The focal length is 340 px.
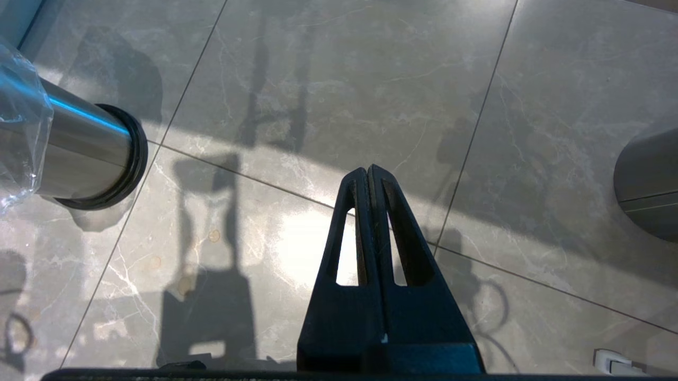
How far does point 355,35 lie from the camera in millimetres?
724

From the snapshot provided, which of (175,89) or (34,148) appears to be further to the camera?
(175,89)

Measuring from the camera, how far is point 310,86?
0.715m

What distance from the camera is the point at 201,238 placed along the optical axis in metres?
0.686

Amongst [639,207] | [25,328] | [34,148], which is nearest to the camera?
[34,148]

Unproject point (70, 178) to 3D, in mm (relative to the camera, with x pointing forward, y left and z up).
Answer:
(597, 480, 30)

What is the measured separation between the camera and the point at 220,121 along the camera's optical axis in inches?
28.24

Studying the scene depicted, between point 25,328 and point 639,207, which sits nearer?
point 639,207

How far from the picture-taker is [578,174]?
2.138 ft

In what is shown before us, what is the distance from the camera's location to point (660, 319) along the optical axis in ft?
1.997

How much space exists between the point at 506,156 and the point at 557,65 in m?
0.221

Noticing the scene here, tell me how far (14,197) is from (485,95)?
2.641 ft

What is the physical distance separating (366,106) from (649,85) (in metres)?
0.557

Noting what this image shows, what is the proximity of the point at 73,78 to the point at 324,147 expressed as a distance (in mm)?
588

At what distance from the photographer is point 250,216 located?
685 millimetres

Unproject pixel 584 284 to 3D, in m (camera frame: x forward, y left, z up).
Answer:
(0.625, -0.445, -0.164)

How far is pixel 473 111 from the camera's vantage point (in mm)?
682

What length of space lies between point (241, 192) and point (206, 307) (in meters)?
0.233

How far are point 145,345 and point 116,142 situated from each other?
400mm

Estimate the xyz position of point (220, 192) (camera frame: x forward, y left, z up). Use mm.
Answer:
(696, 249, 6)

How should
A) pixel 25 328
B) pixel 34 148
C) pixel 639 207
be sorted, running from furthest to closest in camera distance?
pixel 25 328 → pixel 639 207 → pixel 34 148

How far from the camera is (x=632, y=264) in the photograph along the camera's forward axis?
0.624 m
